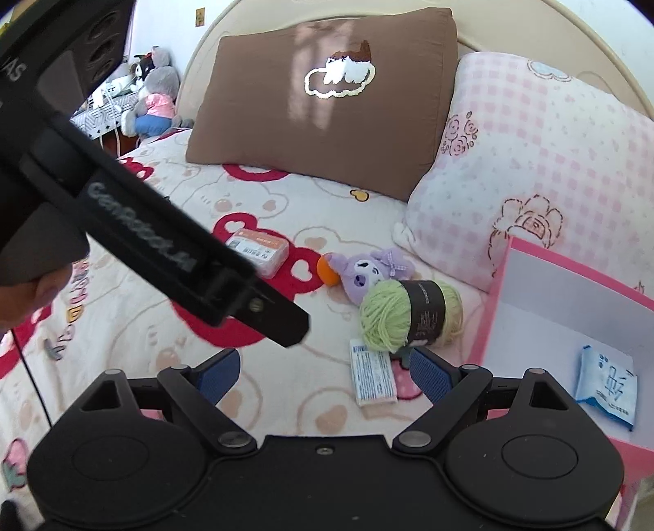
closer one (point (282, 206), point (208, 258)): Point (208, 258)
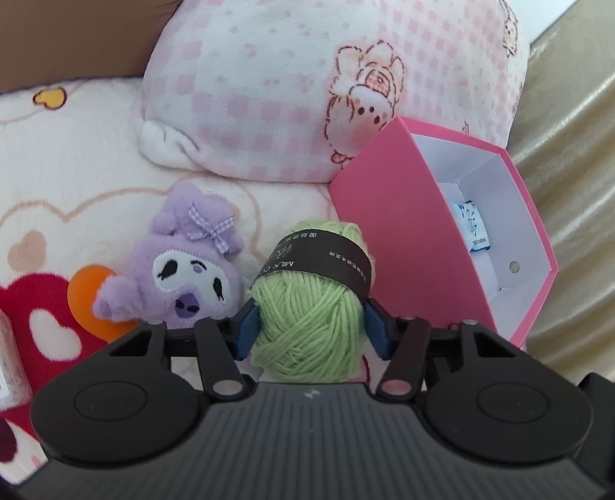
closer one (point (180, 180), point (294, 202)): Point (180, 180)
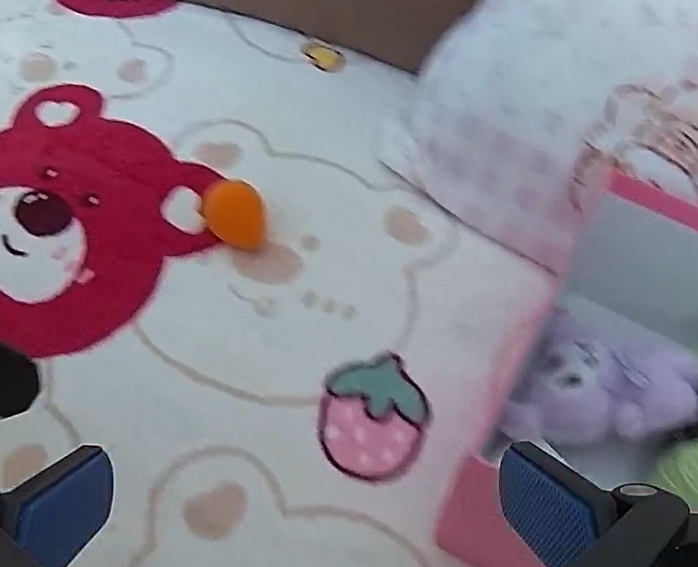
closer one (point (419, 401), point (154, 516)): Point (154, 516)
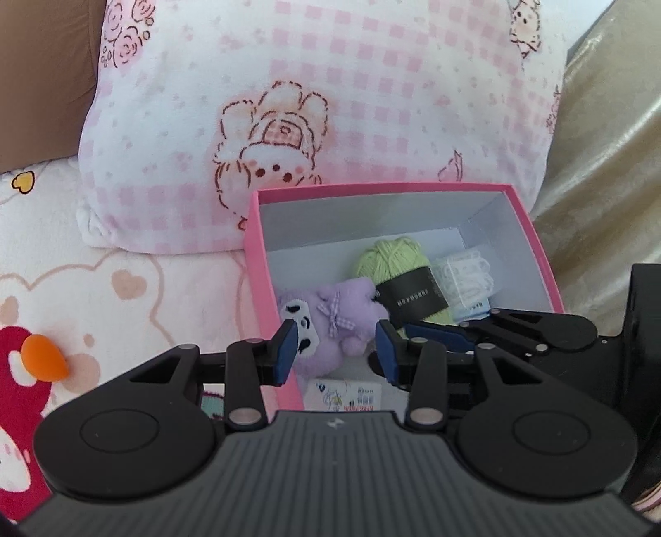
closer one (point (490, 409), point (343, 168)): Point (490, 409)
